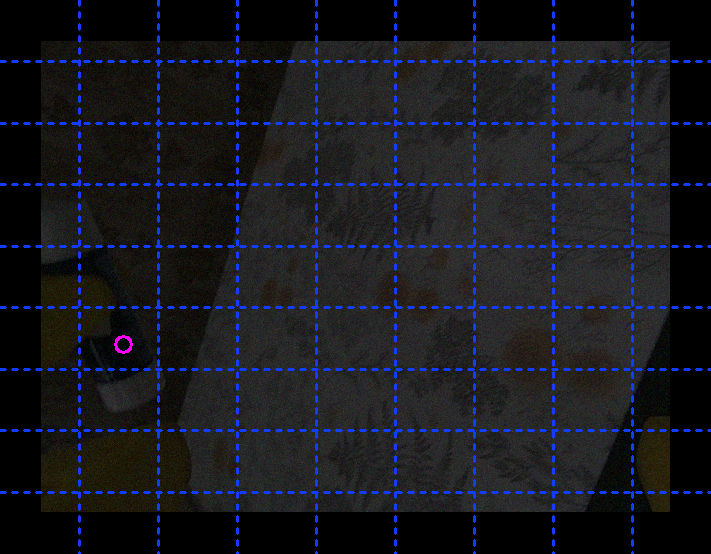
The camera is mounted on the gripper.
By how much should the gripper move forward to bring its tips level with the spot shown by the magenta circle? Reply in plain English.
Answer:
Still 9.4 cm.
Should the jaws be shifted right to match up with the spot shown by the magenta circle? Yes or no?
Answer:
no
